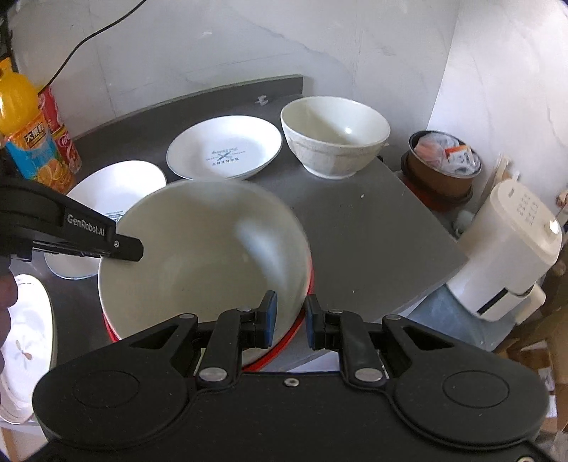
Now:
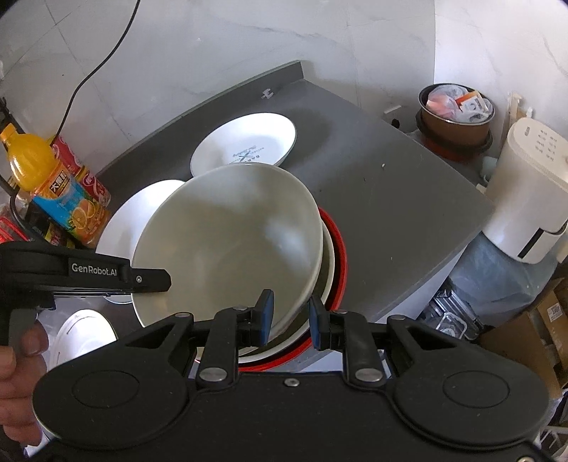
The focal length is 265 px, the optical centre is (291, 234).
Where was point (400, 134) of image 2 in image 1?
[386, 169]
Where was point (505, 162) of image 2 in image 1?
[483, 219]
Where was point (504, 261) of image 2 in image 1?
[461, 314]
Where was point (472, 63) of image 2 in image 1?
[470, 117]
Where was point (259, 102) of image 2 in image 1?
[252, 106]
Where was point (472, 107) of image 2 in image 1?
[460, 160]
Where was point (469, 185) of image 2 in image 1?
[444, 233]
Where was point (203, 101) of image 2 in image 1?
[197, 91]
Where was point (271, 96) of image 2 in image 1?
[265, 103]
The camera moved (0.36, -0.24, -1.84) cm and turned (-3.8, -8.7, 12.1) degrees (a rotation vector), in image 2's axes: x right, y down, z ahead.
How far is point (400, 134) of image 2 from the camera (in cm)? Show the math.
Match in image 1: (386, 169)
Lens distortion: too large to triangulate
Depth by eye ≈ 37.4 cm
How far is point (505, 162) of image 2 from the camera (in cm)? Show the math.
Match in image 1: (483, 219)
Lens distortion: too large to triangulate
Depth by eye ≈ 36.5 cm
